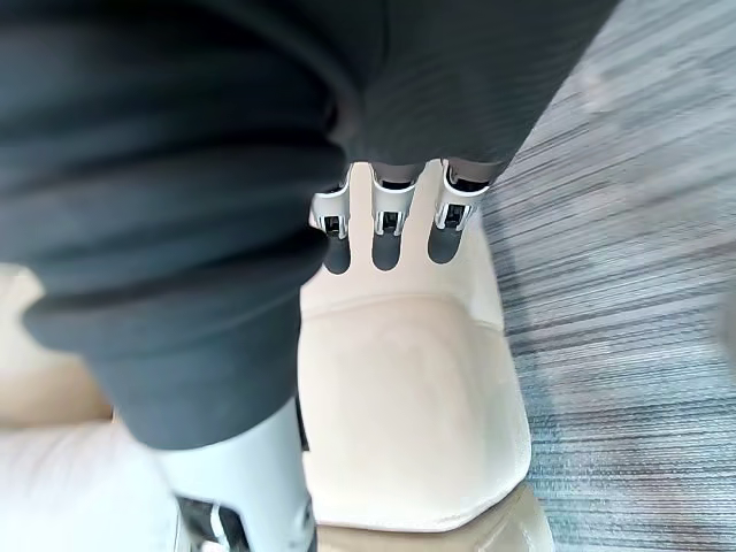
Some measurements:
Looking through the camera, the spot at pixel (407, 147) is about 3.0 in away.
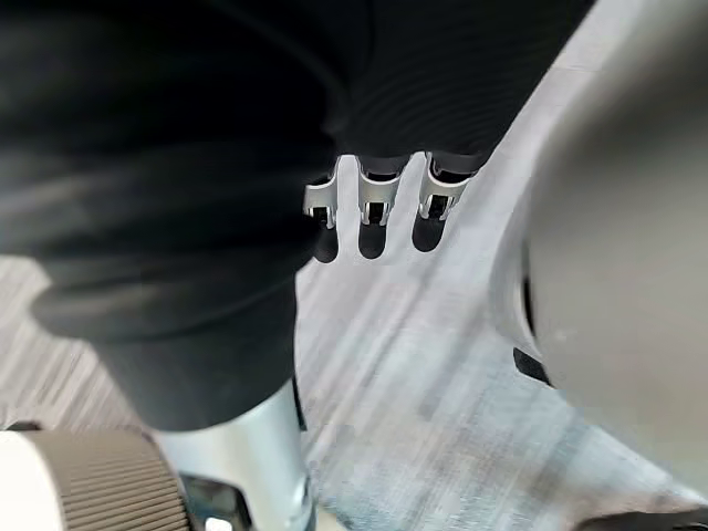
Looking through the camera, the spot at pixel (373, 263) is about 26.9 in away.
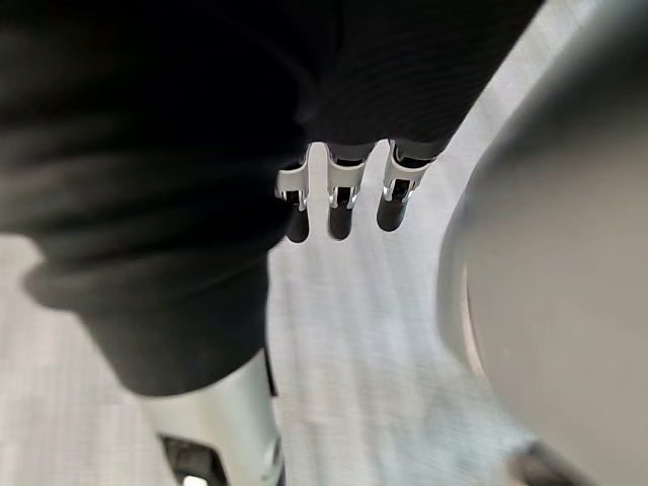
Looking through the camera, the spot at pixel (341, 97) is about 2.7 in away.
